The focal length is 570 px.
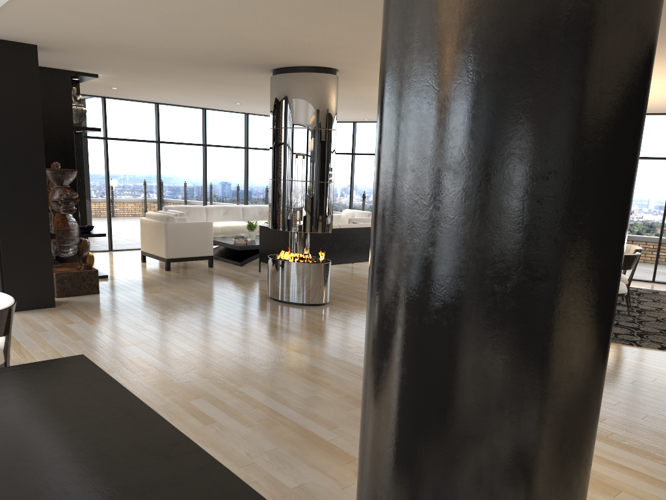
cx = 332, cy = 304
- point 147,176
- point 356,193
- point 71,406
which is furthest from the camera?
point 356,193

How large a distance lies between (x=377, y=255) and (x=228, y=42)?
418 centimetres

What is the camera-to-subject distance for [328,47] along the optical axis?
540 cm

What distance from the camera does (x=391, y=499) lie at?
6.93ft

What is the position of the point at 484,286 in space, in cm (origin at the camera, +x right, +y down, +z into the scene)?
(48, -6, 183)

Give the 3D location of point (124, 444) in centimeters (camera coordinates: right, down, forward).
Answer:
(-40, 27, 111)

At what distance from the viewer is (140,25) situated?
4.84m

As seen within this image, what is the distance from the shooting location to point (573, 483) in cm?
205

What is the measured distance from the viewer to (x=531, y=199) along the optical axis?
1.76m

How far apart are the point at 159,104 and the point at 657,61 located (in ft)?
27.8

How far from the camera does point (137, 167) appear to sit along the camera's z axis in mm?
10791

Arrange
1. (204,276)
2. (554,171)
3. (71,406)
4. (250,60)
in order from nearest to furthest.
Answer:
(71,406)
(554,171)
(250,60)
(204,276)

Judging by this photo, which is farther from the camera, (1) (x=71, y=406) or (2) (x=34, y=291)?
(2) (x=34, y=291)

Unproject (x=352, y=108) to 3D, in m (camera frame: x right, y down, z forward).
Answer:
(0.35, -3.54, 10.35)

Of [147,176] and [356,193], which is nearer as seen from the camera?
[147,176]

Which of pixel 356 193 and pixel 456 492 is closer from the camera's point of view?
pixel 456 492

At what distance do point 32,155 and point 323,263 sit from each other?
333cm

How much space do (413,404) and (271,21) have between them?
3702 mm

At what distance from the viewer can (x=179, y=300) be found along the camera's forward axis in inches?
276

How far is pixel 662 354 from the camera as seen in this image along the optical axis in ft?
18.4

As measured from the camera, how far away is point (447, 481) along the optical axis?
2.00 m

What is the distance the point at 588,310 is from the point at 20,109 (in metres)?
5.99

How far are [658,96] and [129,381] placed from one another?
24.1 feet
